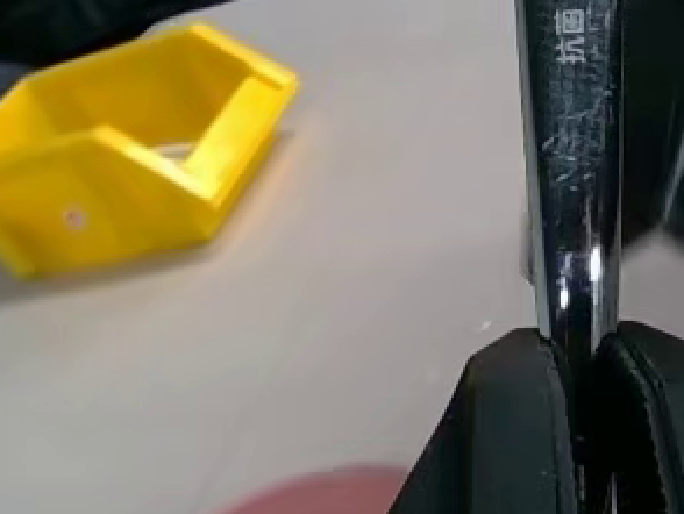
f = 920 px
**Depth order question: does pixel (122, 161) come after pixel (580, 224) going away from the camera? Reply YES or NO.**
YES.

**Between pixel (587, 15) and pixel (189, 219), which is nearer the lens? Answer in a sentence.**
Of pixel (189, 219) and pixel (587, 15), the shallower in depth is pixel (587, 15).

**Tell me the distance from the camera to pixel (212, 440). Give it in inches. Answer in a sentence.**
Pixel (212, 440) appears at a camera distance of 13.8 inches.

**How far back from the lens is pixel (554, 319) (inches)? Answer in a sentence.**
The distance from the camera to pixel (554, 319) comes out to 4.0 inches.

